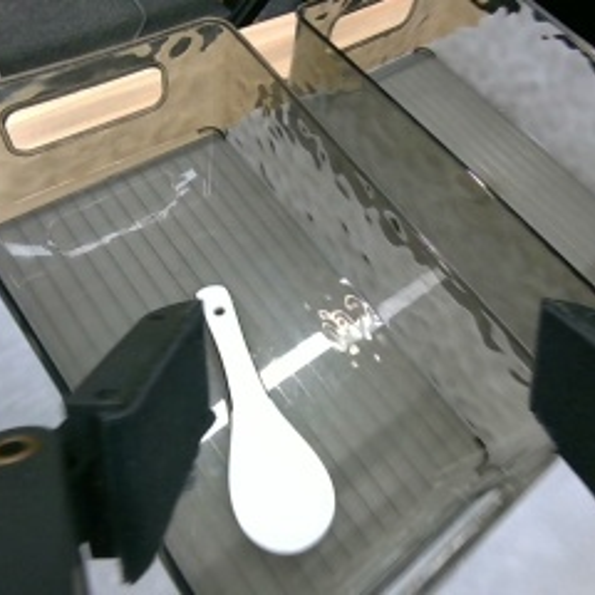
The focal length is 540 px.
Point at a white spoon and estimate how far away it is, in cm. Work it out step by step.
Location: (261, 449)
Edge pixels: (212, 285), (300, 551)
Span in pixels = sqrt((300 - 212)**2 + (551 - 285)**2) = 280 px
Physical span ~ 13.4 cm
Depth = focal length * physical span / span in pixels = 540 * 13.4 / 280 = 25.8 cm
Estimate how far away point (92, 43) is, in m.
1.302
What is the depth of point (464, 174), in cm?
26.2
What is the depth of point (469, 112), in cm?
39.9
